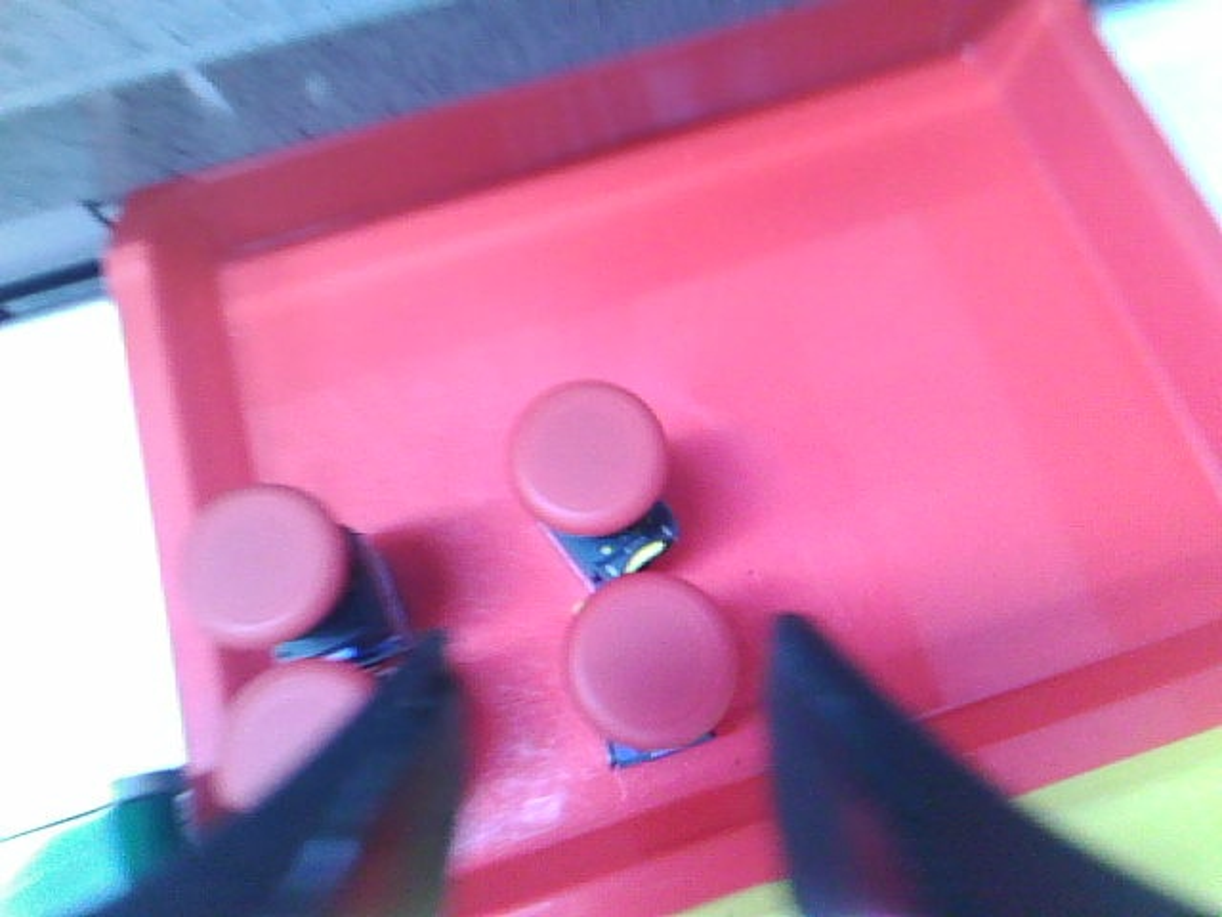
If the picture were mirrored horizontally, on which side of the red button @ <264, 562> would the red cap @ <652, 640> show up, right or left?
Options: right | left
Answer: left
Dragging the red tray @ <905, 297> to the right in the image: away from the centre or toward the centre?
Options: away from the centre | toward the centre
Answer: away from the centre
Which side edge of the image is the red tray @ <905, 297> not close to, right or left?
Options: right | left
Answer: left
